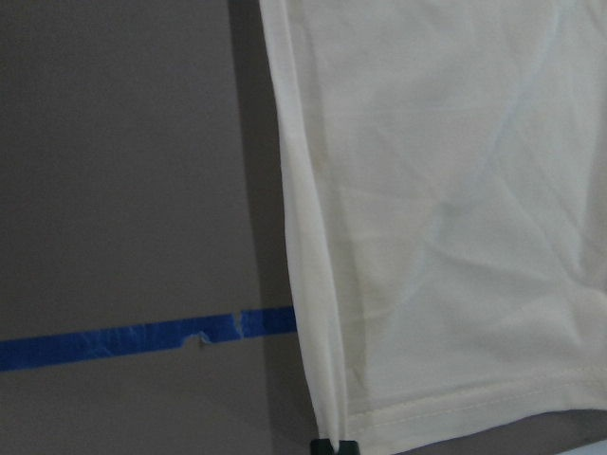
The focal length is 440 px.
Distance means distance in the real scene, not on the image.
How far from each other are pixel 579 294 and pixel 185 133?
0.622 feet

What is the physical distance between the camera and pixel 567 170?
0.202m

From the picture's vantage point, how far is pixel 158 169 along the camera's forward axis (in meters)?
0.155

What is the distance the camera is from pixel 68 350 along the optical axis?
15.0 cm

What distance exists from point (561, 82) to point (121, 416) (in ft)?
0.747

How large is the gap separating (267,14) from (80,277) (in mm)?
115

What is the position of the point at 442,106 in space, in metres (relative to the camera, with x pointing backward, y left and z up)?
(-0.184, -0.058, 0.052)

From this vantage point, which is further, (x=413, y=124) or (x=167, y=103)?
(x=413, y=124)

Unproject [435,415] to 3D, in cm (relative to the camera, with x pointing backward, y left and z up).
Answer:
(-18.7, -5.6, -7.9)

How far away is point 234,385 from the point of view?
16.6 cm

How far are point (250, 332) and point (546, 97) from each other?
0.539ft

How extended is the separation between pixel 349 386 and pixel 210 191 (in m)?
0.094

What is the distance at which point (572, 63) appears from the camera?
19.9 centimetres

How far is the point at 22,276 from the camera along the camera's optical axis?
0.145m

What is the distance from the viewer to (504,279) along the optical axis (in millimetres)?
195

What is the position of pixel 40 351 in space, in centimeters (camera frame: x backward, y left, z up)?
(-14.8, 8.8, -4.1)

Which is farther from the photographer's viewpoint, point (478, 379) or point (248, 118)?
point (478, 379)

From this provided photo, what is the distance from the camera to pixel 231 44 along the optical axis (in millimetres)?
159

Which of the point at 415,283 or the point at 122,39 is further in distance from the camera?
the point at 415,283

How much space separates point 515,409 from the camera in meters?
0.200

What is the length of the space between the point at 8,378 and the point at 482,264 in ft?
0.607
